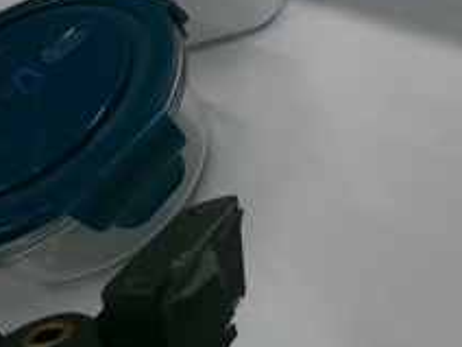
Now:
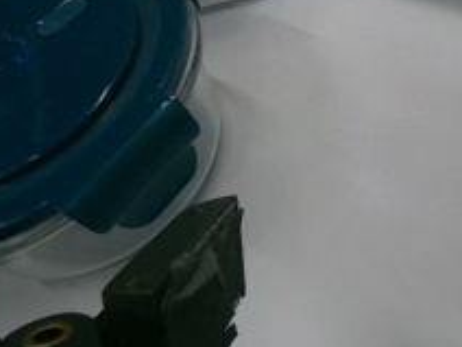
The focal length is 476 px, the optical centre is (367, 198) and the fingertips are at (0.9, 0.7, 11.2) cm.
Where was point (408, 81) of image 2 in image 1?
[396, 104]
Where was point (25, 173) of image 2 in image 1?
[30, 183]
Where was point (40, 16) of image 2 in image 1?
[45, 47]
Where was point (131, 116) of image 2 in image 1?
[125, 130]
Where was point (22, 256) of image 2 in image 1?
[27, 258]
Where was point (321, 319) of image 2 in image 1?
[316, 323]
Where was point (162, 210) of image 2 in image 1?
[153, 214]
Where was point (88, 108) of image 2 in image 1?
[87, 123]
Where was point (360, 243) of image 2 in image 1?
[351, 249]
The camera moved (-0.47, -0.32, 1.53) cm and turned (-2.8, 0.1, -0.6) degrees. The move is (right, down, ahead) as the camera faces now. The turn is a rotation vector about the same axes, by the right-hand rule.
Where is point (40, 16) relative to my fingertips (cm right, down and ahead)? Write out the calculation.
In image 1: (45, 47)
Lens distortion: small
Without the rotation = (45, 47) rotated by (2.8, -0.1, 0.6) degrees = (40, 17)
Parallax in y = 17 - 16 = 1 px, too small to triangulate
Depth by eye ~ 19.1 cm
Right of the camera ~ -13.3 cm
Down from the camera ~ -7.4 cm
Offset = (right, down, depth) - fingertips = (-13.3, -7.4, 19.1) - (0.9, 0.7, 11.2) = (-14.2, -8.1, 7.9) cm
Between the fingers? no
